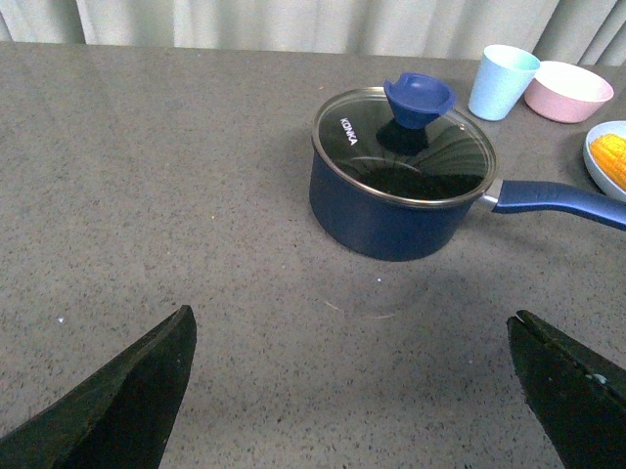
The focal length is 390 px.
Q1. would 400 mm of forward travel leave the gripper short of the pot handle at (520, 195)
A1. No.

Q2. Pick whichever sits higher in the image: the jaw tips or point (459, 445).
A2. The jaw tips.

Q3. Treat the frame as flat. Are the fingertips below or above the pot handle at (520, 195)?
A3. Below.

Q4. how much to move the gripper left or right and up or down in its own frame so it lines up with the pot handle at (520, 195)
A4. Right: 172 mm, down: 65 mm.

